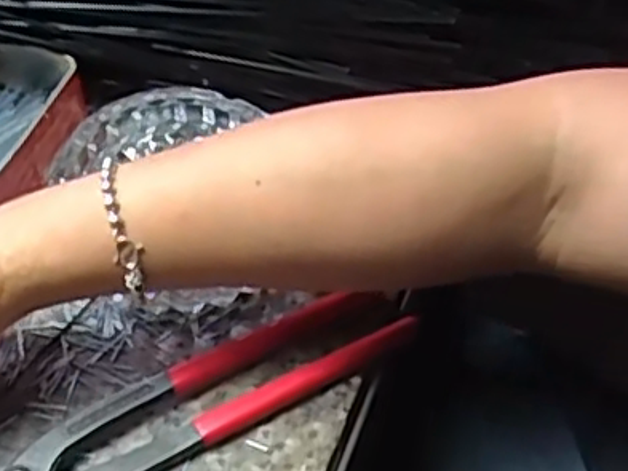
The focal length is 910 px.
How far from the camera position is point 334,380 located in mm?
390

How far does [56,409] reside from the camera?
38.2cm

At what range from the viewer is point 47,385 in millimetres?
389

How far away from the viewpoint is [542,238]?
326 millimetres

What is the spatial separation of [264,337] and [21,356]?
105 mm

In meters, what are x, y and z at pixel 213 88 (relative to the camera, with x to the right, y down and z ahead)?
(-0.051, -0.075, 0.463)

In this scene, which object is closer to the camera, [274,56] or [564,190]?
[564,190]

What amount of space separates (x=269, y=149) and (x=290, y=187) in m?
0.017

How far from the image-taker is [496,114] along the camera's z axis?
1.039 feet

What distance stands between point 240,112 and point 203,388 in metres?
0.150

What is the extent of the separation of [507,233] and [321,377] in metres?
0.108

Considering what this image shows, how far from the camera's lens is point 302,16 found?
45.7cm

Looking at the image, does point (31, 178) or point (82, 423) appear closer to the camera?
point (82, 423)

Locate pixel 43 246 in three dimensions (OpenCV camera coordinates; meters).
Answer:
(-0.094, 0.004, 0.318)

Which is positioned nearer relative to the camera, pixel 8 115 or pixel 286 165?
pixel 286 165

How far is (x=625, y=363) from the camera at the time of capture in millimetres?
537

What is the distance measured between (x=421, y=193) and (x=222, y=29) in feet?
0.615

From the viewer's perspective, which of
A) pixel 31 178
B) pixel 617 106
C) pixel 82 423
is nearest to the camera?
pixel 617 106

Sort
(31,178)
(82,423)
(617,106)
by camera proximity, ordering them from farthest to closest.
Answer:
(31,178), (82,423), (617,106)

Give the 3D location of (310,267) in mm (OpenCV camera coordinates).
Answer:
(-1, 12, 331)

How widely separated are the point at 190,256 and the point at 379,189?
0.071m

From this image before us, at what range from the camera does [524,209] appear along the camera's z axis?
12.50 inches

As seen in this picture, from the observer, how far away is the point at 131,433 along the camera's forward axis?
0.377 meters
